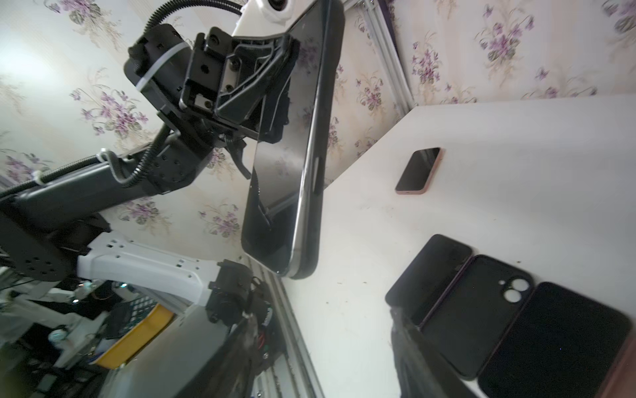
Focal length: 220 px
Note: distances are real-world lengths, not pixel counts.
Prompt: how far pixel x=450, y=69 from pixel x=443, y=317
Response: 67.3 cm.

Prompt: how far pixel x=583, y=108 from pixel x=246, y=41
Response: 61.2 cm.

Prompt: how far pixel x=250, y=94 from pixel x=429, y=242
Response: 36.3 cm.

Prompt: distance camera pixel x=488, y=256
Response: 32.5 cm.

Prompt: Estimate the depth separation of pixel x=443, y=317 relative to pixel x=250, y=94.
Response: 13.4 cm.

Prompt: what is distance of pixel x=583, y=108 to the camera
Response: 42.3 cm.

